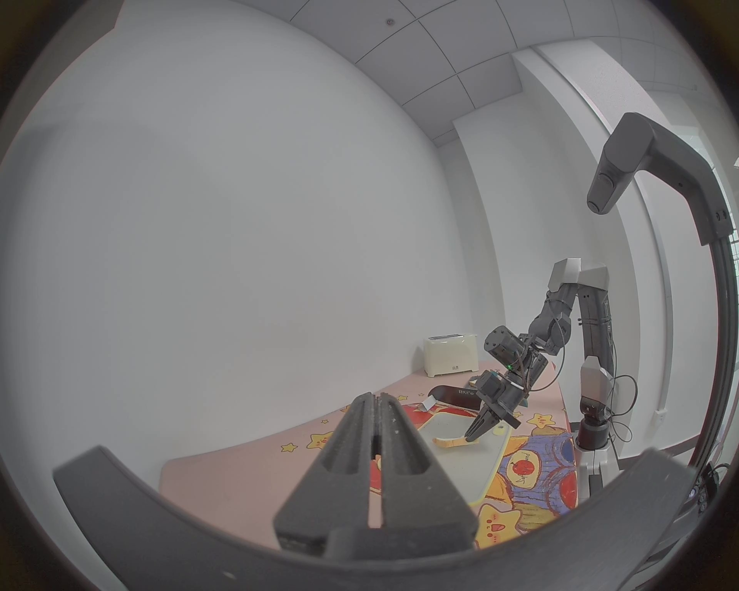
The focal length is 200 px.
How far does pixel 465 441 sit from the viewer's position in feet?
1.028

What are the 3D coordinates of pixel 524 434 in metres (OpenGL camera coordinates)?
(0.315, -0.288, -0.302)

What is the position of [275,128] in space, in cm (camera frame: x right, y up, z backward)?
(-33.2, 57.4, -51.7)

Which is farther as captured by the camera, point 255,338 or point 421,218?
point 421,218

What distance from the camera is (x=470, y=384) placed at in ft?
2.063

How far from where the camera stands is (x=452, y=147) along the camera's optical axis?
6.192ft

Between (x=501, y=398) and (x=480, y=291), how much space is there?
1613 mm

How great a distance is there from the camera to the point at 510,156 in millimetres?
1381

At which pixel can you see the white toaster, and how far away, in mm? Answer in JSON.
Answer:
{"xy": [450, 354], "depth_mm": 798}

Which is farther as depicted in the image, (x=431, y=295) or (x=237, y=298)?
(x=431, y=295)

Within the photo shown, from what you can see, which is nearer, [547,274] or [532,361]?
[532,361]

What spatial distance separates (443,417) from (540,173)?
6.653 feet

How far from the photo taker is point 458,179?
185.0 centimetres

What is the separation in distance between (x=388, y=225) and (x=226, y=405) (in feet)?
2.961

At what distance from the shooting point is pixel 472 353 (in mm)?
791

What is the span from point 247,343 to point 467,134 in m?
2.517

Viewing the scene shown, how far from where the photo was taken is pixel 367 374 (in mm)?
686

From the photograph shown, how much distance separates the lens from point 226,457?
0.938 feet
